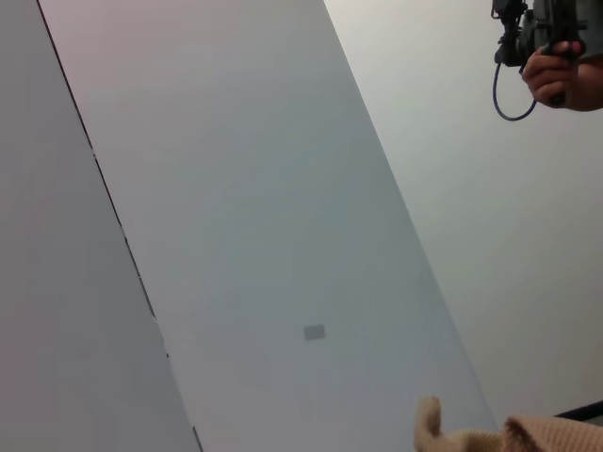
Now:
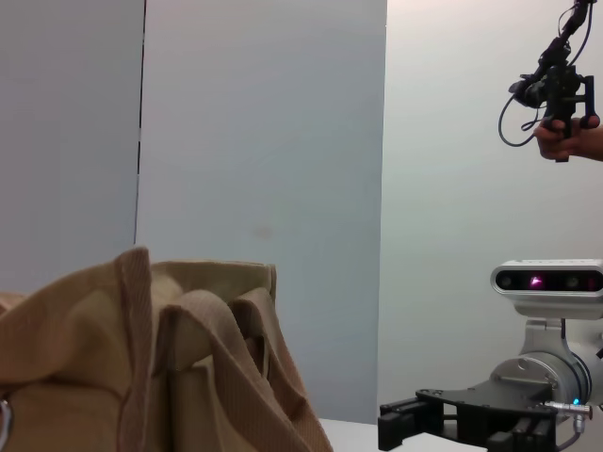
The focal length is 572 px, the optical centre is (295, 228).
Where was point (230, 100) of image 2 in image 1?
[223, 208]
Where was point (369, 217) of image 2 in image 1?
[417, 266]
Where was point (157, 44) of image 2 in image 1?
[121, 183]
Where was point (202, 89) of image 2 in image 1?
[189, 211]
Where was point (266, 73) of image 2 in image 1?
[248, 165]
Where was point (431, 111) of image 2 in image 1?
[397, 118]
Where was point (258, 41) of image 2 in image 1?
[226, 135]
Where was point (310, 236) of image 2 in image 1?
[367, 315]
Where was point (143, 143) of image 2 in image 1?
[151, 296]
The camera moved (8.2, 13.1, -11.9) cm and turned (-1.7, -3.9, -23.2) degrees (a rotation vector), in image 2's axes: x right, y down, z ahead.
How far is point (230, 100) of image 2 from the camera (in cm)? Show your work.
In image 1: (223, 208)
Lens distortion: small
Corrected for the turn = (223, 208) rotated by (1.7, 3.9, 23.2) degrees = (278, 173)
Disparity in y = 173 - 100 = 73 px
Pixels from centre = 173 - 228 = -55 px
Depth = (focal length * move down - pixels from centre * move ahead) / disparity = (572 * 13.1 - (-55) * (-11.9)) / 73 = (7493.2 - 654.5) / 73 = 6838.7 / 73 = 93.7 cm
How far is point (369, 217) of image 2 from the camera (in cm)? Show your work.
In image 1: (417, 266)
Lens distortion: small
Corrected for the turn = (417, 266) rotated by (1.7, 3.9, 23.2) degrees = (435, 303)
Disparity in y = 303 - 217 = 86 px
Pixels from centre = 303 - 228 = 75 px
Depth = (focal length * move down - pixels from centre * move ahead) / disparity = (572 * 13.1 - 75 * (-11.9)) / 86 = (7493.2 - (-892.5)) / 86 = 8385.7 / 86 = 97.5 cm
